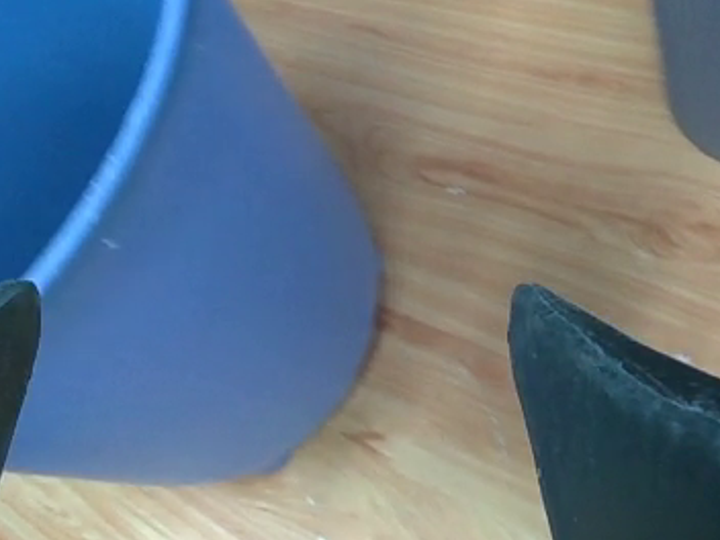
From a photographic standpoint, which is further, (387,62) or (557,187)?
(387,62)

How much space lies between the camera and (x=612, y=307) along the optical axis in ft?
1.367

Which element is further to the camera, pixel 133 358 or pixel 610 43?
pixel 610 43

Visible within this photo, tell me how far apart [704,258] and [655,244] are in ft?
0.078

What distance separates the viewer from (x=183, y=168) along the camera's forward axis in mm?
221

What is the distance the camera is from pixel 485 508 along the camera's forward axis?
0.404 meters

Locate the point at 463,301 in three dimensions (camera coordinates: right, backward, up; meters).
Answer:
(0.056, -0.444, -0.017)

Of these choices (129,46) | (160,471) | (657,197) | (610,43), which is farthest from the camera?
(610,43)

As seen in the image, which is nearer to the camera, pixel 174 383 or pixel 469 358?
pixel 174 383

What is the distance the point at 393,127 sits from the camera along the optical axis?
0.496 metres

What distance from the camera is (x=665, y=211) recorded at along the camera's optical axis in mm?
423

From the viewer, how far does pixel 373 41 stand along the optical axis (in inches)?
20.62

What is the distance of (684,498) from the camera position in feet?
0.285

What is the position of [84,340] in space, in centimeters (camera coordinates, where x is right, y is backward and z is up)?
(-7.7, -22.1, -2.0)

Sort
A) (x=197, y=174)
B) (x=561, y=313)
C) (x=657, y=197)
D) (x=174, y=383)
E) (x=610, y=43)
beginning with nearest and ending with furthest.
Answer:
(x=561, y=313), (x=197, y=174), (x=174, y=383), (x=657, y=197), (x=610, y=43)

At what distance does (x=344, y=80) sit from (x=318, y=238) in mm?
215

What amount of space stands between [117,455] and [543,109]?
1.005 ft

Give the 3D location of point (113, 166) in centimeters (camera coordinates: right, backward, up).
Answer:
(-6.1, -19.2, 2.6)

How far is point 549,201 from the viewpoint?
447 millimetres

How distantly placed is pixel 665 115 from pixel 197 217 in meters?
0.305

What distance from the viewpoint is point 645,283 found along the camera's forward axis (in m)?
0.415

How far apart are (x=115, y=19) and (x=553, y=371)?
313 millimetres

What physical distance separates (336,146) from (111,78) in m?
0.154
